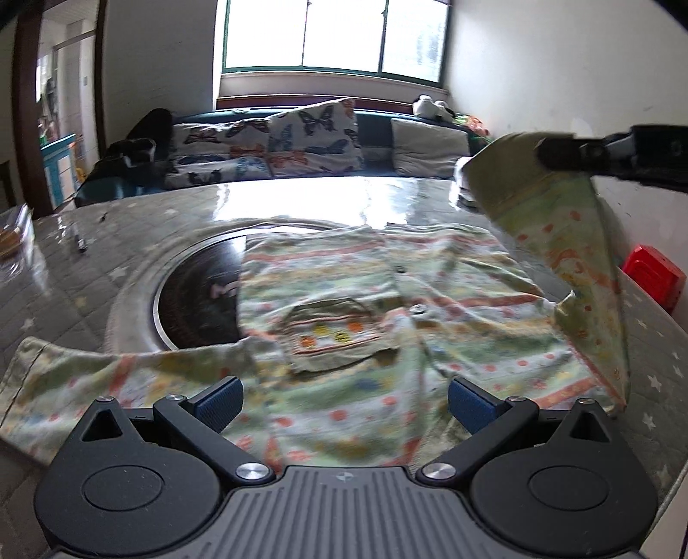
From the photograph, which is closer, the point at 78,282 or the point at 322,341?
the point at 322,341

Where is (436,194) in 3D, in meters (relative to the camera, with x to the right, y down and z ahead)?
(0.179, -0.215, 0.590)

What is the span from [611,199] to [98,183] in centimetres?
265.0

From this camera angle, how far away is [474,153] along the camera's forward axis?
83.33 inches

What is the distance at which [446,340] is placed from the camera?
9.87 inches

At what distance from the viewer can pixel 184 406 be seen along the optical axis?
0.306 ft

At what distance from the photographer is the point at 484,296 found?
1.008 ft

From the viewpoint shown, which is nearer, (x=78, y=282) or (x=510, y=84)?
(x=78, y=282)

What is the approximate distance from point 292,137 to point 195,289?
1712 mm

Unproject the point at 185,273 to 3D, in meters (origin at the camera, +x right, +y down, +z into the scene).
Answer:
(-0.173, -0.032, 0.313)

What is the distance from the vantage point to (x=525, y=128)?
5.964ft

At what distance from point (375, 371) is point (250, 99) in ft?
7.577

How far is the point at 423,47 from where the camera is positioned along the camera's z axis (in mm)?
2288

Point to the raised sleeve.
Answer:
(568, 241)

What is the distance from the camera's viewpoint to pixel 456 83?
237.0 centimetres

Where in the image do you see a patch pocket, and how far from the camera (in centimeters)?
(340, 340), 25.0 centimeters

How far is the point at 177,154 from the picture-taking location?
1512mm

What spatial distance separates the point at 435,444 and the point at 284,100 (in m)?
2.399

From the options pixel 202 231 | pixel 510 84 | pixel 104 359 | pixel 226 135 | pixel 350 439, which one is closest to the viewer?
pixel 350 439
